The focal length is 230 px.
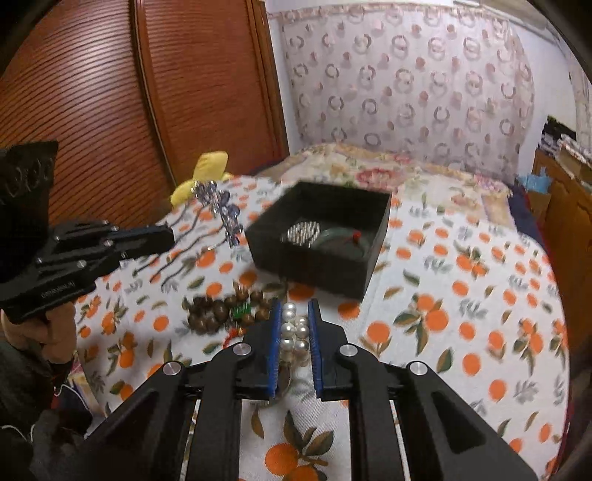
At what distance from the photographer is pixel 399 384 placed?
6.5cm

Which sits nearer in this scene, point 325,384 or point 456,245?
point 325,384

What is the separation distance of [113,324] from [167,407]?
270 mm

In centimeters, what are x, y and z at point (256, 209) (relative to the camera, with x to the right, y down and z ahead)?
(-6.5, -6.8, 37.7)

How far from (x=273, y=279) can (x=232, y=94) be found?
1.10 m

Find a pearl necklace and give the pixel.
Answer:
(293, 333)

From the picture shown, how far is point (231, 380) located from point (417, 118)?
6.966 feet

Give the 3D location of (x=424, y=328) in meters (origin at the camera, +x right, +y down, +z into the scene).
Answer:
(0.119, 0.072, 0.176)

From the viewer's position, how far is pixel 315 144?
2.17 metres

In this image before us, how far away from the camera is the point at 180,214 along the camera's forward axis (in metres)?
0.41

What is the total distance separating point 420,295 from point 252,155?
1203 mm

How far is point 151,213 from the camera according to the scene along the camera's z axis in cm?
80.0

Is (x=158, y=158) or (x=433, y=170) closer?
(x=158, y=158)

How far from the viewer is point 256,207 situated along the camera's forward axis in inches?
15.05

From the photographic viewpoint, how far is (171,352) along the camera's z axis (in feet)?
0.62

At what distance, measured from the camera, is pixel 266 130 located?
1.23m

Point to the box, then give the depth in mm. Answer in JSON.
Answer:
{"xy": [326, 236], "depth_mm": 292}

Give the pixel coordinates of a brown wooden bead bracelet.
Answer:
(218, 310)

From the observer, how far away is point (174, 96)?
67.3 centimetres

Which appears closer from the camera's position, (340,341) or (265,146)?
(340,341)
